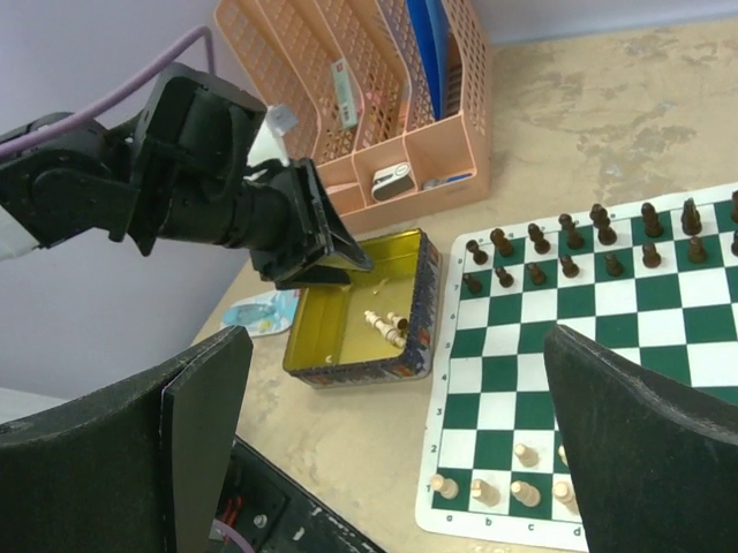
**Looking down from my wrist, is the light tan pawn at <444, 486> off to my left? True or false?**
false

**How far ahead of your fingertips is the board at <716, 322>, counting only the way the gripper faces? Report lengths in millimetres. Roughly is fine.**
156

**Would the gripper have to move left or right to meet the board?**
right

**If the hand keeps moving straight where it points, how far until the fingertips are level with the light tan pawn at <444, 486>? Report lengths in millimetres. Roughly is fine.**
54

